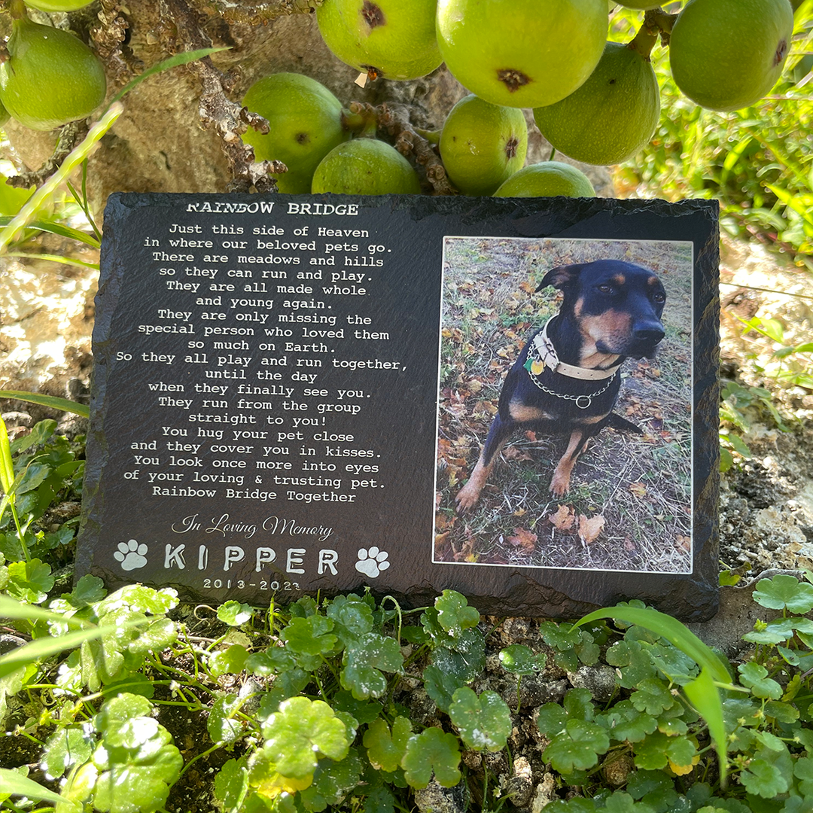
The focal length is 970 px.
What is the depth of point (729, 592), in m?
0.408
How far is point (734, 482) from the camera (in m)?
0.475
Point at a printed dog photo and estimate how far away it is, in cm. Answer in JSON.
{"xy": [566, 406], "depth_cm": 39.8}
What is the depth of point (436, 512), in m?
0.393
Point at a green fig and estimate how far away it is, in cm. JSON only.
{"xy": [607, 111], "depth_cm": 39.9}
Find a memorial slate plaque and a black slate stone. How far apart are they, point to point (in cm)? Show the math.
Memorial slate plaque: pixel (399, 399), depth ≈ 40.1 cm
Black slate stone: pixel (374, 428), depth ≈ 39.9 cm
Offset across the image ≈ 1.6 cm
Depth offset = 40.1 - 39.9 = 0.2 cm
Total distance = sqrt(offset across the image^2 + depth offset^2) = sqrt(1.6^2 + 0.2^2) = 1.6 cm
